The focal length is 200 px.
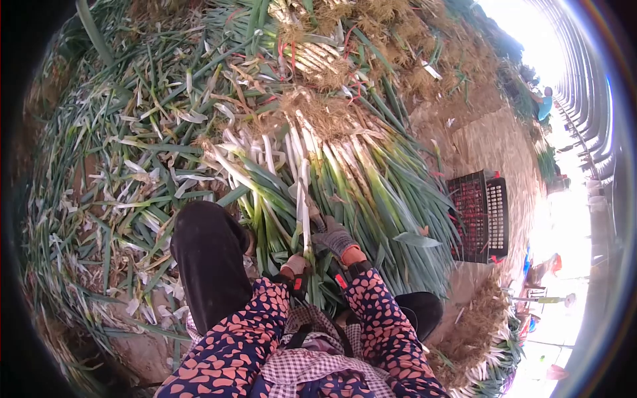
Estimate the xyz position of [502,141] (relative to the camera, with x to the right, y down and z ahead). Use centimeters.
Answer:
(216.1, -66.5, 157.6)

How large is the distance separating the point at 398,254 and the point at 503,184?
94.3 centimetres

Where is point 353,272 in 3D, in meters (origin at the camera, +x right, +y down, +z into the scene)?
(0.081, 0.167, 0.435)

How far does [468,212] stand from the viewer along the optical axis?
107.7 cm

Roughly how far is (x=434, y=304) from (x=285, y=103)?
77.4 cm

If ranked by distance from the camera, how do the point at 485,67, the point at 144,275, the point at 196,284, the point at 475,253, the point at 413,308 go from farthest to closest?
1. the point at 485,67
2. the point at 475,253
3. the point at 144,275
4. the point at 413,308
5. the point at 196,284

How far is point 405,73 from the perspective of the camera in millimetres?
927

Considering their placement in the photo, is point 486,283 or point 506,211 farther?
point 486,283

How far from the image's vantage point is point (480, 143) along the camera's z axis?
1.319 m

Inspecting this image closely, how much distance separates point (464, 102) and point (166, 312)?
99.09 inches

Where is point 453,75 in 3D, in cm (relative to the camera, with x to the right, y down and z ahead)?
(97.5, -88.7, 102.7)

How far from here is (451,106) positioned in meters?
1.247

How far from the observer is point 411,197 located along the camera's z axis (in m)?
0.733

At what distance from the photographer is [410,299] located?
0.463 metres

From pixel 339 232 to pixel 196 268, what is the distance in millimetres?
335

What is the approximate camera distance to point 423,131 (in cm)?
107.3

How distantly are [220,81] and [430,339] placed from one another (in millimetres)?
1803

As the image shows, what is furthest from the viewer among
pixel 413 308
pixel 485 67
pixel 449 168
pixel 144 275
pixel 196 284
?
pixel 485 67

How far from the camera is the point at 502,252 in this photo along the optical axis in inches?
33.67

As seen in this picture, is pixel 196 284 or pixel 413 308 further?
pixel 413 308

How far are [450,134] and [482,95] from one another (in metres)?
1.587

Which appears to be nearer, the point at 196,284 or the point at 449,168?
the point at 196,284

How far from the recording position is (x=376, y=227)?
2.041ft
